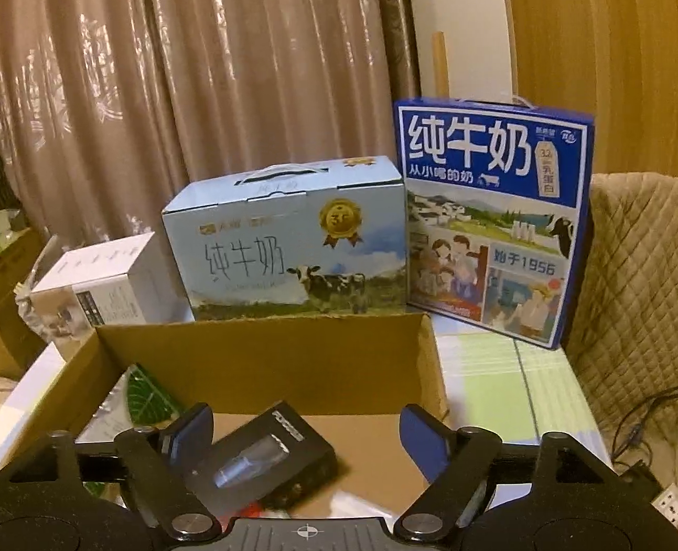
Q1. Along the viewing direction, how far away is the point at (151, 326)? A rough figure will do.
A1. 35 cm

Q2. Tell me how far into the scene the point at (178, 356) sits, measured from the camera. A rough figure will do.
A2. 36 cm

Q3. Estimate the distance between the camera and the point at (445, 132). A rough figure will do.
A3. 41 cm

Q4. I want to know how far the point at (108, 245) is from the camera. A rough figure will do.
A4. 54 cm

